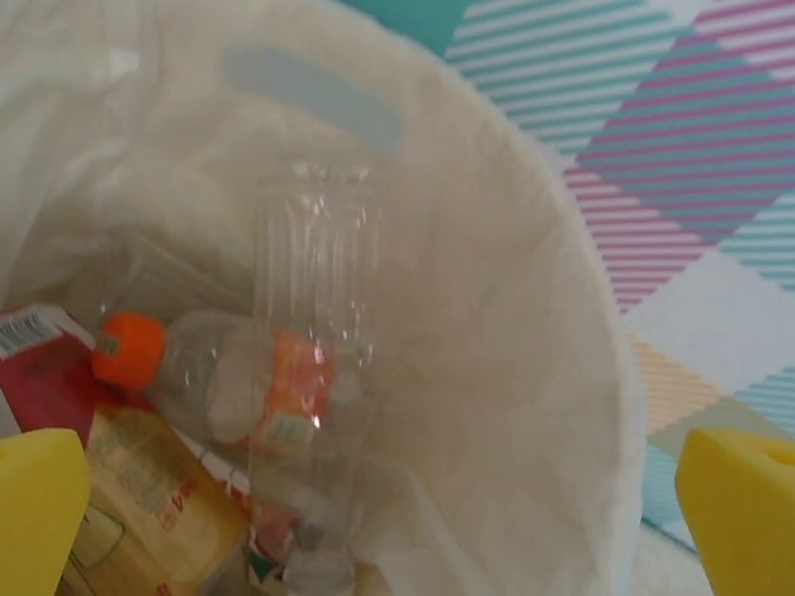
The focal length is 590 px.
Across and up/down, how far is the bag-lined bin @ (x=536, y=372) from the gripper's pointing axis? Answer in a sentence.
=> The sideways and vertical offset from the gripper's axis to the bag-lined bin @ (x=536, y=372) is 5.6 centimetres to the right and 6.2 centimetres down.
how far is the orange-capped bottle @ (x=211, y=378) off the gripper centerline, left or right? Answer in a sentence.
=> Measured sideways from the fingers, the position of the orange-capped bottle @ (x=211, y=378) is 7.7 centimetres to the left.
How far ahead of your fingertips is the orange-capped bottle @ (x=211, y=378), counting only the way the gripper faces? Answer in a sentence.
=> Counting only the direction the gripper points, the orange-capped bottle @ (x=211, y=378) is ahead of the jaw tips by 15.0 centimetres.
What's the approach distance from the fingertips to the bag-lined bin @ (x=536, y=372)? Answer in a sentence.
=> For the fingertips to be even with the bag-lined bin @ (x=536, y=372), the arm must advance 9.8 centimetres.
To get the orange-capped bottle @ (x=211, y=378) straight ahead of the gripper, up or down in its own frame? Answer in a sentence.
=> To aim directly at the orange-capped bottle @ (x=211, y=378), the end effector must shift, in its own frame, down.
